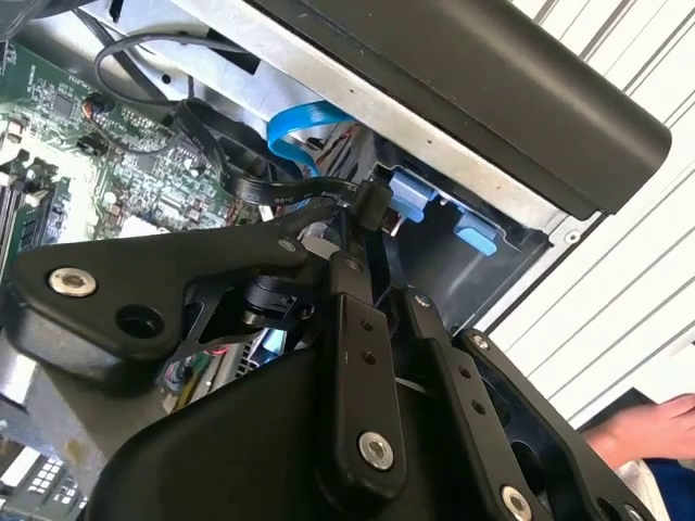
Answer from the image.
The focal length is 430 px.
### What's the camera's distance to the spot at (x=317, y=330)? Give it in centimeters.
10.1 cm

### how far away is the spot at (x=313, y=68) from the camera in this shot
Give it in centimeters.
12.3 cm

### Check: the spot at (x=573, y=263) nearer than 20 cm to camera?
no

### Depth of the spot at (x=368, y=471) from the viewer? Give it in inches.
2.4 in

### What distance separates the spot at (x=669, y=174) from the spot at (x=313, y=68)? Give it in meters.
0.300 m

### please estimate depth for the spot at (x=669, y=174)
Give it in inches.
11.9 in

